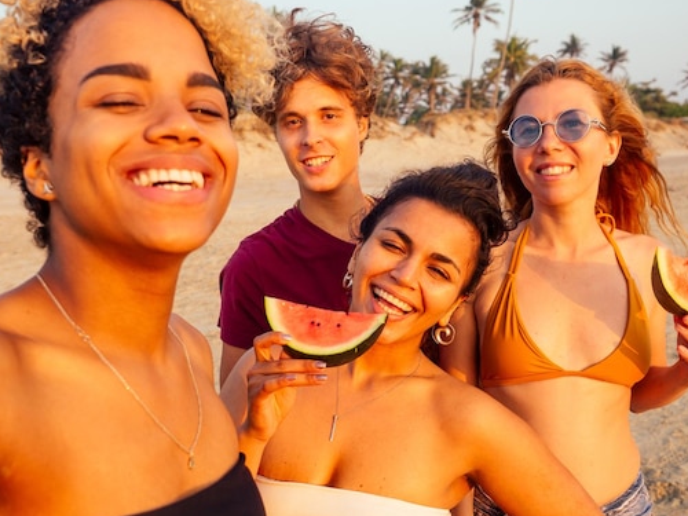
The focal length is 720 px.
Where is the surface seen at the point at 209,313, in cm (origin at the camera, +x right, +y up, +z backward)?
(-213, -87, -1140)

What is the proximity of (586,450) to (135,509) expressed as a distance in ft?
7.71

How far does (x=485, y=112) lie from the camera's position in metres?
52.8

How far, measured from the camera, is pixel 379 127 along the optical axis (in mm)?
46755

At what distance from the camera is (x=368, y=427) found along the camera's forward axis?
292cm

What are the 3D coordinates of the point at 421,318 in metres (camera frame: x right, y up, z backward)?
(0.32, -0.25, -3.00)

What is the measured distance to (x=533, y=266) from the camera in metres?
3.83

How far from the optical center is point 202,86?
2.05 m

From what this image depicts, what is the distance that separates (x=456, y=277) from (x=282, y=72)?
166cm

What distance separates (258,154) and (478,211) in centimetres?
3731

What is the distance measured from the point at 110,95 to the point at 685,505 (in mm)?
6035

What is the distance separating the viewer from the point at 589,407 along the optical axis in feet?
11.4

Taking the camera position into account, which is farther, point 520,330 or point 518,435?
point 520,330

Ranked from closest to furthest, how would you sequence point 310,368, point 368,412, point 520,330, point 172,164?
point 172,164
point 310,368
point 368,412
point 520,330

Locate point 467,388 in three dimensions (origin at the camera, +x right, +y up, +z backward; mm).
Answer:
(489, -519, -2893)

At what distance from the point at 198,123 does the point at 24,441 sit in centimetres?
96

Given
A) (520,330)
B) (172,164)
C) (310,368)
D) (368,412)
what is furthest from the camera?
(520,330)

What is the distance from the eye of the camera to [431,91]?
7376 cm

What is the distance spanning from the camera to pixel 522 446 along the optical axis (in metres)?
2.73

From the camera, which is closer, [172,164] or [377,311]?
[172,164]

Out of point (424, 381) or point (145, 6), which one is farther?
point (424, 381)

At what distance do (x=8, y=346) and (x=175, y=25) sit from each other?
3.37 ft

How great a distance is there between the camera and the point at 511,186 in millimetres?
4396
